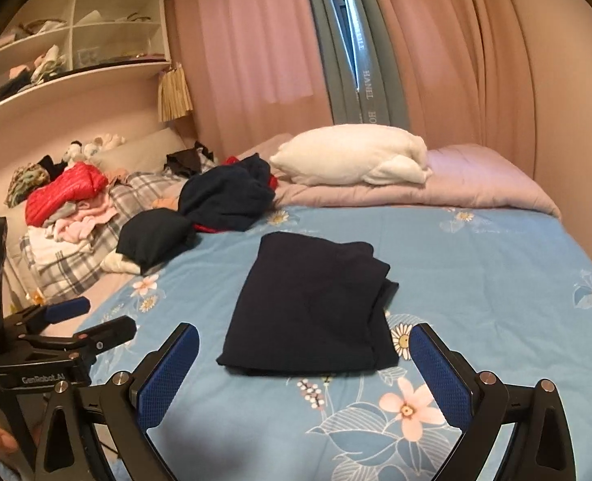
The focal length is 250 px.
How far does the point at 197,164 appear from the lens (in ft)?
4.481

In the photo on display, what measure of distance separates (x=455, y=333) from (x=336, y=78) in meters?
1.454

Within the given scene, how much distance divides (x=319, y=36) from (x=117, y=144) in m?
1.356

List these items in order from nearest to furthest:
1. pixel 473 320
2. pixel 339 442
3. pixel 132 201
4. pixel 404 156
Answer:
pixel 339 442
pixel 473 320
pixel 404 156
pixel 132 201

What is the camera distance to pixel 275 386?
30.5 cm

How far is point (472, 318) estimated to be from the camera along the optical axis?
31.9 centimetres

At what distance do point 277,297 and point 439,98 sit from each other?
1479 millimetres

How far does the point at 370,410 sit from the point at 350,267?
22.8 centimetres

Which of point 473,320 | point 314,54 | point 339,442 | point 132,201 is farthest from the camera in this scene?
point 314,54

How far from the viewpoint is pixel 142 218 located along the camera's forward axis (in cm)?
76.1

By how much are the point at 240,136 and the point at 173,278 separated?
1.235m

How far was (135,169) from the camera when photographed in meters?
1.150

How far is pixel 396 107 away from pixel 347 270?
50.90 inches

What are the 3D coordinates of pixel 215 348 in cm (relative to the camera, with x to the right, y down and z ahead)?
(-13.9, 18.1, 38.8)

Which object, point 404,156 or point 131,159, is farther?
point 131,159

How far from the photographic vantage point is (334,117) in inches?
54.40

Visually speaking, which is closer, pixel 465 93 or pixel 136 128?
pixel 465 93

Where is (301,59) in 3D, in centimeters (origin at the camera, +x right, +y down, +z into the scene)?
(2.1, -109.3, 124.6)

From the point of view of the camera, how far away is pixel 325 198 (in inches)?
32.45

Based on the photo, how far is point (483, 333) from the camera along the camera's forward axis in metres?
0.288

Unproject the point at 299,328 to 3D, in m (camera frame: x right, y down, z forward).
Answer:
(0.005, 0.123, 0.341)

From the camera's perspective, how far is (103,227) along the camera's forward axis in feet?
2.477

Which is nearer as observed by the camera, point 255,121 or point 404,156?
point 404,156
